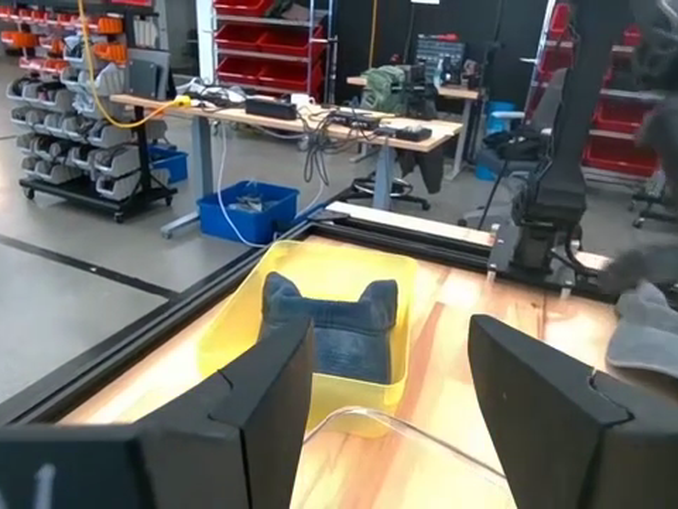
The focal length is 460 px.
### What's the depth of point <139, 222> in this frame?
Looks like 297.6 cm.

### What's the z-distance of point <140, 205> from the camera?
Estimated at 305.6 cm.

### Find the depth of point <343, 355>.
Estimated at 33.8 cm.

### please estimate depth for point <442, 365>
Roughly 49.5 cm.

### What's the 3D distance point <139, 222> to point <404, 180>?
That's roughly 190.7 cm.

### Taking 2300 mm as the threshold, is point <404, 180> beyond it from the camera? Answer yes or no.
yes

